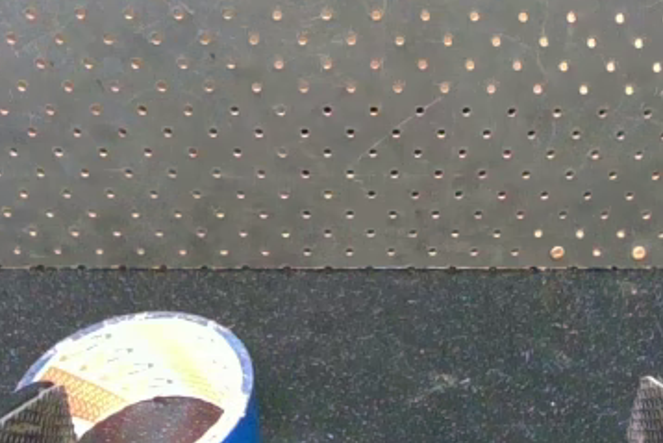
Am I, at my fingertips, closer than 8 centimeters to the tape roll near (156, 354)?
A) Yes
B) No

B

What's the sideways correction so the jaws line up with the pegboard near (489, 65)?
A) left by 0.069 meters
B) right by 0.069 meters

B

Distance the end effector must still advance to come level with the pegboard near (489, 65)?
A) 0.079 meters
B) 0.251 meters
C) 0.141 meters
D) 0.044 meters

B

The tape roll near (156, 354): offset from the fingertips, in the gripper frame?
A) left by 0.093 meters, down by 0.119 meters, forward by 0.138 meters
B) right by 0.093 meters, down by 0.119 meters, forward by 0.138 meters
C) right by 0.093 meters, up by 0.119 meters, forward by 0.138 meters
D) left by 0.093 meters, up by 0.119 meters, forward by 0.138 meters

A

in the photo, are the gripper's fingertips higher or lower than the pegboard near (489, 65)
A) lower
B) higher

A

